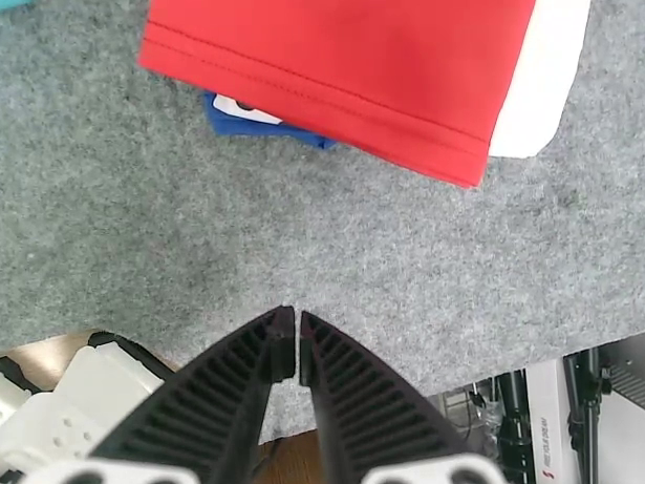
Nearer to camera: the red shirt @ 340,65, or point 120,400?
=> the red shirt @ 340,65
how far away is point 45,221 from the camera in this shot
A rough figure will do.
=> approx. 22 centimeters
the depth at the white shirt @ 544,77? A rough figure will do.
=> approx. 19 centimeters
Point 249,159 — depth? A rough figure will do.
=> approx. 23 centimeters
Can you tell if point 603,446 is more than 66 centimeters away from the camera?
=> yes
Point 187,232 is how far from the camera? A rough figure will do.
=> approx. 24 centimeters
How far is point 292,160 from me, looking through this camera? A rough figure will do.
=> approx. 24 centimeters
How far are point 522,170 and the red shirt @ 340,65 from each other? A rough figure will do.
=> approx. 14 centimeters
